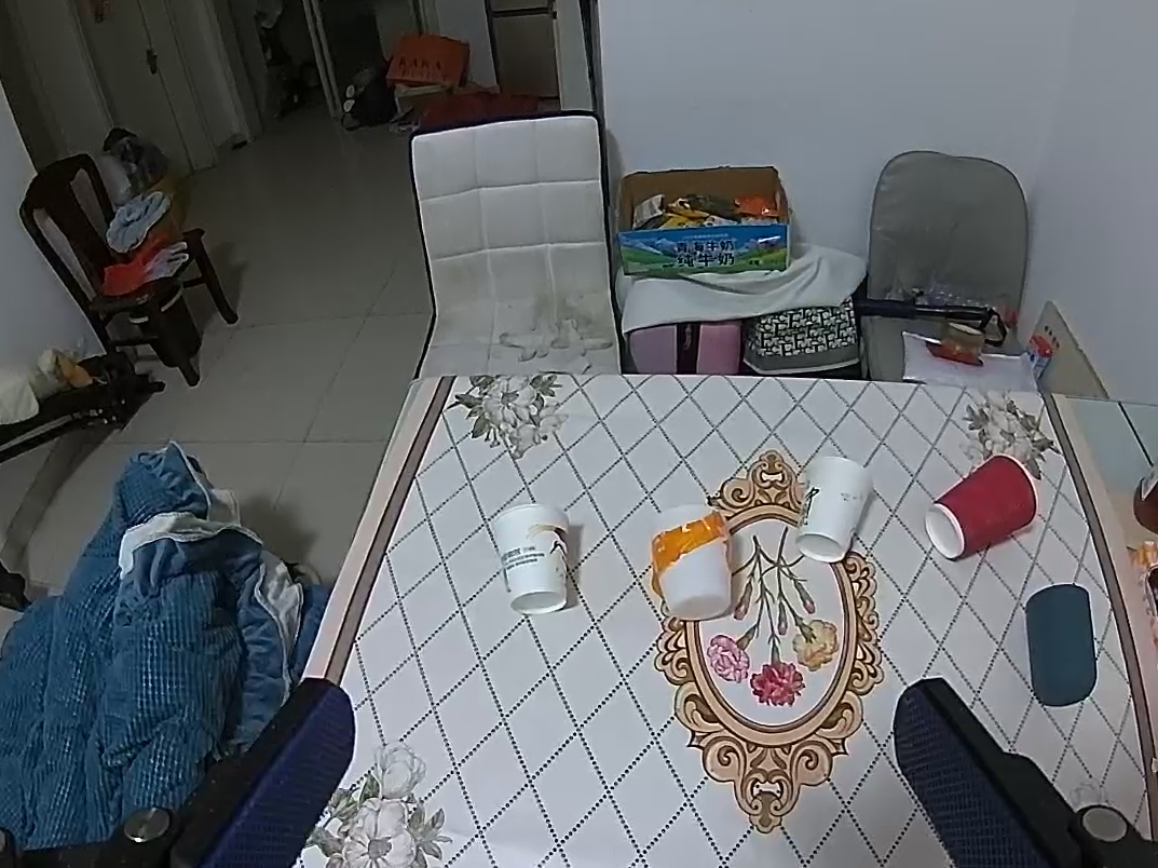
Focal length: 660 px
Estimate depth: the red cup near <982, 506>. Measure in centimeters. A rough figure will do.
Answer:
around 60 cm
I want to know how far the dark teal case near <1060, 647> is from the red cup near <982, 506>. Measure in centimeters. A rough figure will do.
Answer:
around 17 cm
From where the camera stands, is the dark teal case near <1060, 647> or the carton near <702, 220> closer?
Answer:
the dark teal case
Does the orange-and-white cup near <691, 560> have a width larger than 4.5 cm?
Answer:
yes
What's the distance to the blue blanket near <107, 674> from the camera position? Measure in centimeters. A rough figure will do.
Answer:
around 82 cm
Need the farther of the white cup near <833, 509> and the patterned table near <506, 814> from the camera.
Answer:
the white cup
